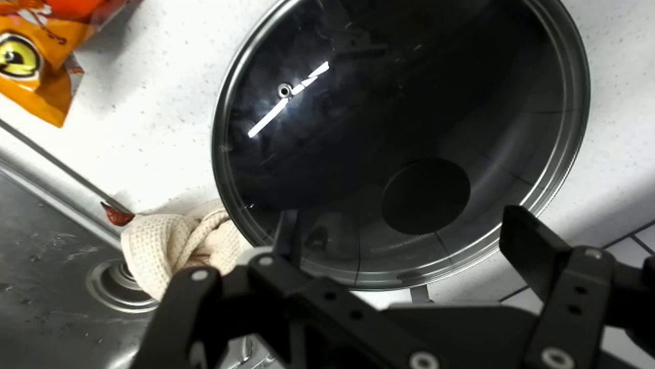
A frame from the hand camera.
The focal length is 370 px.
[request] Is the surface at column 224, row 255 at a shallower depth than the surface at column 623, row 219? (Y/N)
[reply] Y.
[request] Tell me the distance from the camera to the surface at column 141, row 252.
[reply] ~295 millimeters.
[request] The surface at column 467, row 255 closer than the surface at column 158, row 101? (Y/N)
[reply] N.
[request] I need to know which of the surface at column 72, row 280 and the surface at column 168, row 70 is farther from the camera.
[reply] The surface at column 72, row 280.
